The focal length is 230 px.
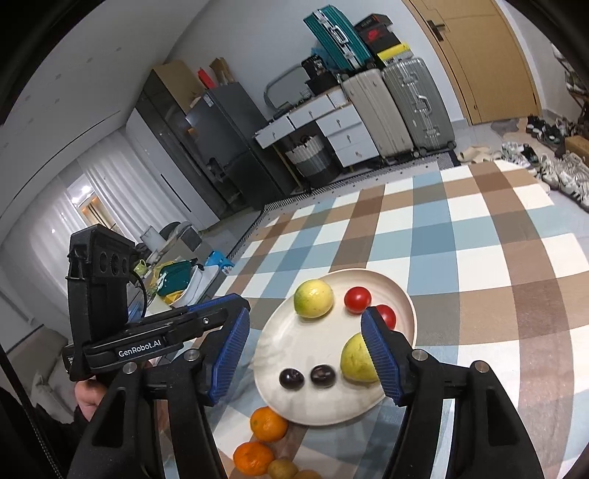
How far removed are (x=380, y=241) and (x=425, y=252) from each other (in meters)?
0.09

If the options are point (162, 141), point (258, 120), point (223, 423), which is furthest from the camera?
point (162, 141)

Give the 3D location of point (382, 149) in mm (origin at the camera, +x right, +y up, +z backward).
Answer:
(610, 843, -1579)

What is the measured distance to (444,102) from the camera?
1389 mm

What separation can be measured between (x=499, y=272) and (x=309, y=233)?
37.6cm

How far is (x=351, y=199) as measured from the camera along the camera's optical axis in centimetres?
50.5

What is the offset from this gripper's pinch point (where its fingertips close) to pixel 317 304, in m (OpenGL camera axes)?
(0.014, -0.022, -0.137)

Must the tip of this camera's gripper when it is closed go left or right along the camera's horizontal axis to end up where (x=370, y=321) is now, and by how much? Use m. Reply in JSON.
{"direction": "right", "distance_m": 0.031}

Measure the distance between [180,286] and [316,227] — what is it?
0.66 metres

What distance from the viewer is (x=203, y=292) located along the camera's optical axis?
0.82 meters

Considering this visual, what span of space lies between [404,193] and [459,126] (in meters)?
1.94

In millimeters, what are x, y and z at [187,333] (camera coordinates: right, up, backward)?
(-86, -57, -142)

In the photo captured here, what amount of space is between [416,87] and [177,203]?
3.59 metres

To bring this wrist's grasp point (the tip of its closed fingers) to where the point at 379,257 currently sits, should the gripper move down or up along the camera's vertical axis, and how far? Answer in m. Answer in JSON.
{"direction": "up", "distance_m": 0.033}

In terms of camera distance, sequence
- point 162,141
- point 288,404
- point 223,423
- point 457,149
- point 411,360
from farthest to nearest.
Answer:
point 162,141 → point 457,149 → point 223,423 → point 288,404 → point 411,360

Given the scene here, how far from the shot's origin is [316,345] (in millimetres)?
259

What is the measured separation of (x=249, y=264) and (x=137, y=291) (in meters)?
1.13

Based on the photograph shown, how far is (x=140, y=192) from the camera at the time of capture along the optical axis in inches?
110.13

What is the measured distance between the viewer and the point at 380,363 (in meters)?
0.09

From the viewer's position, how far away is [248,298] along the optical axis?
0.43 meters

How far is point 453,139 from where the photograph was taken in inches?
48.59

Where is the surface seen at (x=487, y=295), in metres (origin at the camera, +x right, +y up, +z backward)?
(0.192, -0.042, -0.179)

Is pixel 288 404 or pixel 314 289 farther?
pixel 314 289

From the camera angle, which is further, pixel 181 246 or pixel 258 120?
pixel 258 120

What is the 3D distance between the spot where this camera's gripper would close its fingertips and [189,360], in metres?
0.07

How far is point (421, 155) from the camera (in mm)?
1442

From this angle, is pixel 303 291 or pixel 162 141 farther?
pixel 162 141
